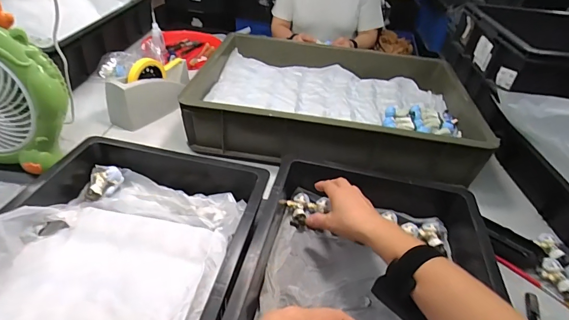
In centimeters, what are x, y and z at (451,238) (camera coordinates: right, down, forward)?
(26.4, 12.5, 55.1)

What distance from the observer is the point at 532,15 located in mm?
1288

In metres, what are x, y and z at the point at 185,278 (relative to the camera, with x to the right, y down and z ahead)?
(-0.124, 0.148, 0.436)

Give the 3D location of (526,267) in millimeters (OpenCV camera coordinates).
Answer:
(366, 163, 529)

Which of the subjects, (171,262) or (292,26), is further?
(292,26)

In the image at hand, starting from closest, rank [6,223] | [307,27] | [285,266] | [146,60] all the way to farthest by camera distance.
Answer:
[6,223]
[285,266]
[146,60]
[307,27]

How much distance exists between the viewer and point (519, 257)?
1.769 feet

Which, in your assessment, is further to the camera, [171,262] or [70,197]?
[70,197]

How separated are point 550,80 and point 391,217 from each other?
416mm

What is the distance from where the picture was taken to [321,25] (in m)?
1.19

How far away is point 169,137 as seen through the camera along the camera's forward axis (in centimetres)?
72.1

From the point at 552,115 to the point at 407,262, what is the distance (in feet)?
1.35

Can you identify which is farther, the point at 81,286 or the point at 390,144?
the point at 390,144

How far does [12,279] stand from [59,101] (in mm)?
268

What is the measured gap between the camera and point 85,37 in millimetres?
810

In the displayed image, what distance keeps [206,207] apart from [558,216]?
57.5 cm

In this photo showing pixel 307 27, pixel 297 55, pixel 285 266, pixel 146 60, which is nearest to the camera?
pixel 285 266

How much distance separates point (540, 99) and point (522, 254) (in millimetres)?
262

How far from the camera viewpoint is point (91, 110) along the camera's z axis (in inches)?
30.36

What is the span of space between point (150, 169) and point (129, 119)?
180 millimetres

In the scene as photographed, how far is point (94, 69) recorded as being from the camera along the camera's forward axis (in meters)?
0.87

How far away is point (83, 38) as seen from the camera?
0.80 m

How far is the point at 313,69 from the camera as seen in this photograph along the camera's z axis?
0.90 meters
